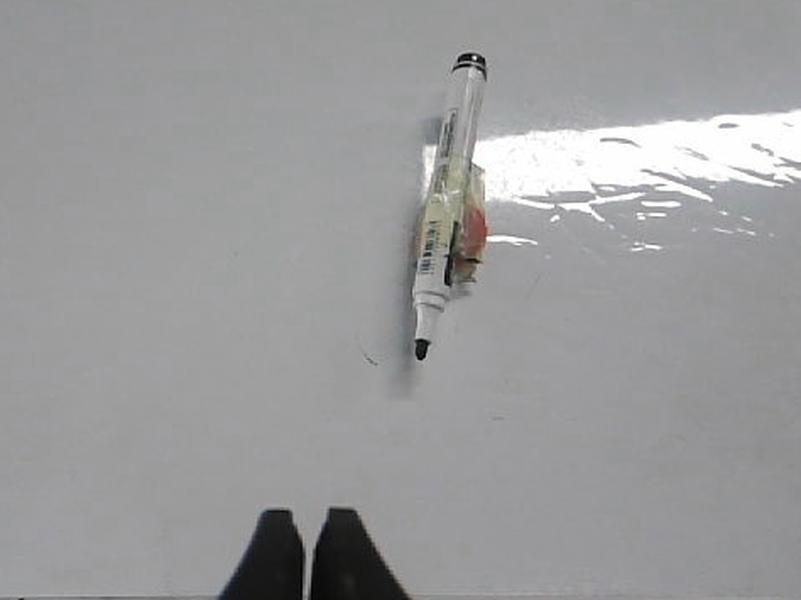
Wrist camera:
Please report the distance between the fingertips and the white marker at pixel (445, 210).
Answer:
About 24.2 centimeters
